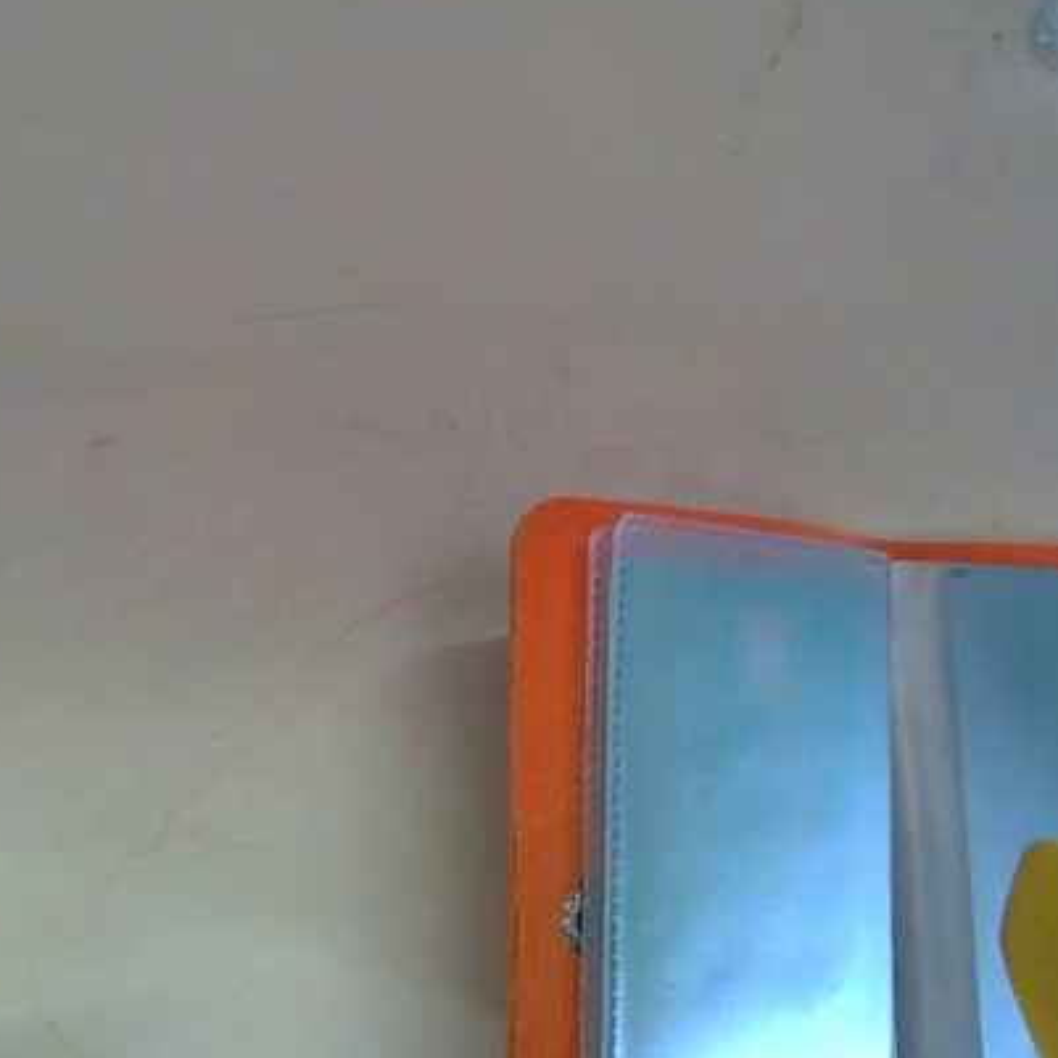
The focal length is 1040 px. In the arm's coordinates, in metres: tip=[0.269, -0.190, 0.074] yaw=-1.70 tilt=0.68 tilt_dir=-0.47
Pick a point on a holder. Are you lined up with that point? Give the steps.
Holder: pixel (544, 753)
Going straight down, the gripper lands at: (375, 830)
Gap right in the image ≈ 0.015 m
Gap up in the image ≈ 0.012 m
Image right, in the arm's axes = (cos(yaw), sin(yaw)) = (cos(-1.70), sin(-1.70)) = (-0.129, -0.992)
Image up, in the arm's axes = (-sin(yaw), cos(yaw)) = (0.992, -0.129)
Move = gap right × image right + gap up × image up = 0.015 × (-0.129, -0.992) + 0.012 × (0.992, -0.129) = (0.010, -0.016) m
Target = tip + move = (0.269, -0.190) + (0.010, -0.016) = (0.279, -0.206) m
Length of the move = √(0.010² + (-0.016)²) = 0.019 m
Lined up (within 0.02 m)? 0.019 < 0.02, so yes
